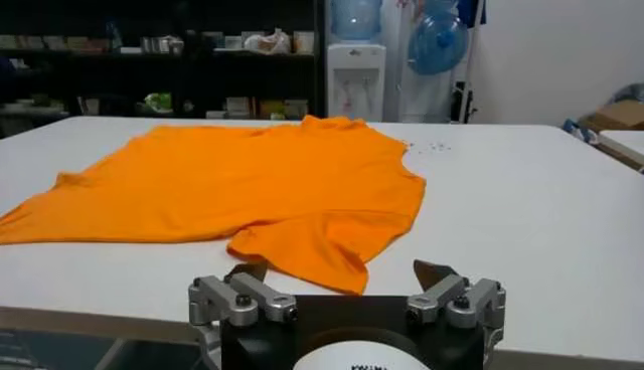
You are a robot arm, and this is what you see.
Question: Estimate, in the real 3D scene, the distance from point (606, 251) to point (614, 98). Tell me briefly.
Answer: About 2290 mm apart.

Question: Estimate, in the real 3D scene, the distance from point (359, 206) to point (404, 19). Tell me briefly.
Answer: About 1587 mm apart.

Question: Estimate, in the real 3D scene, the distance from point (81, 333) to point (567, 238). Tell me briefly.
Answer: About 496 mm apart.

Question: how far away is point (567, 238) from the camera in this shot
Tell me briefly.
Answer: Maybe 365 mm.

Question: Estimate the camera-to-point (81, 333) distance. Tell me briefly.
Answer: 286 mm.

